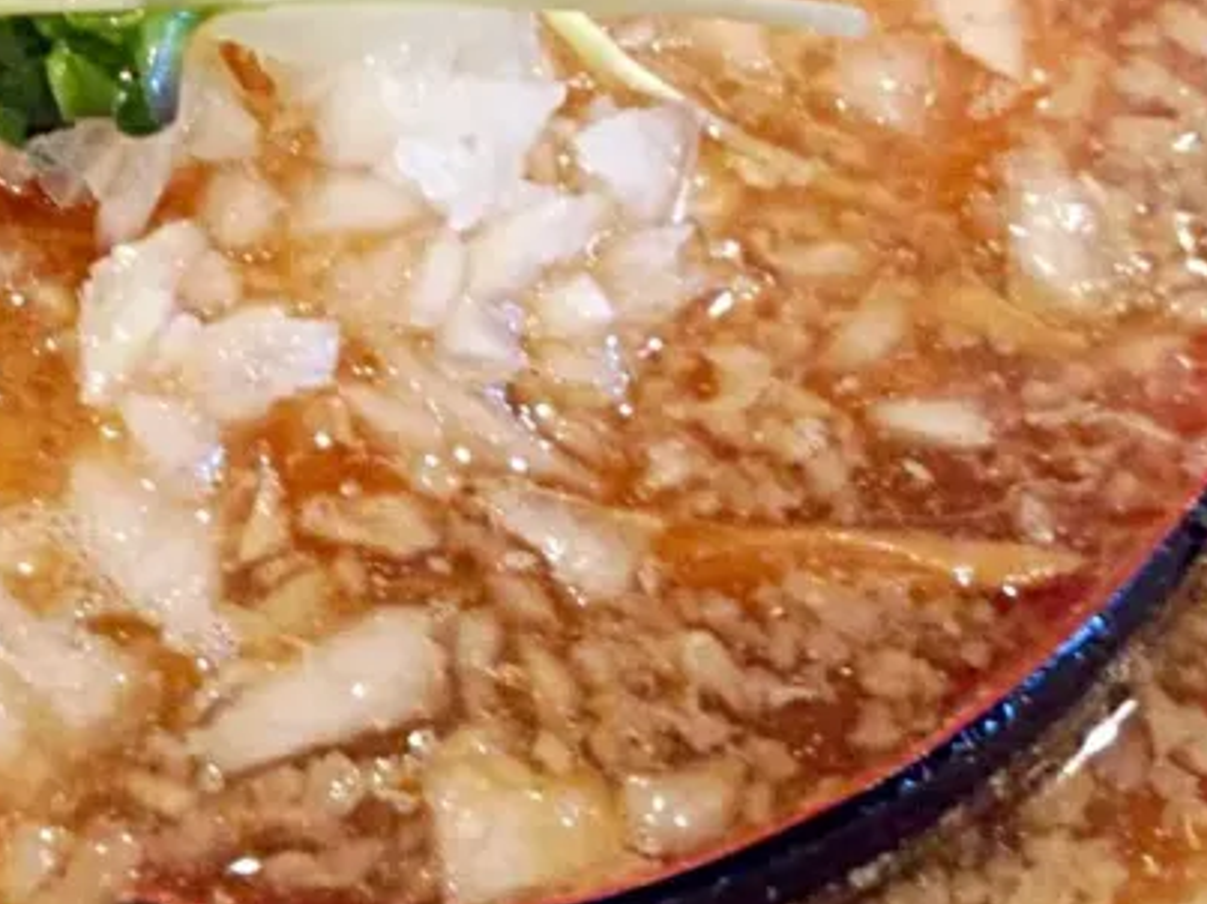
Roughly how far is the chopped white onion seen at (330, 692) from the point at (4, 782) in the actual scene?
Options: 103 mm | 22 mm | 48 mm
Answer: 22 mm
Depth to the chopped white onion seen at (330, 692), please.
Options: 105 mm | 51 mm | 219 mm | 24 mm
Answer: 219 mm
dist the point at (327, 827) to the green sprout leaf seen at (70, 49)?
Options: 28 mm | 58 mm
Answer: 58 mm
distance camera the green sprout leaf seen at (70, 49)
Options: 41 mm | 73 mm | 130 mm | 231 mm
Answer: 231 mm
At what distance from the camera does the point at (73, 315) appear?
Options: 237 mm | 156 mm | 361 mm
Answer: 237 mm
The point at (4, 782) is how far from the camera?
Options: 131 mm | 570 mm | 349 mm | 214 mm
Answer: 214 mm
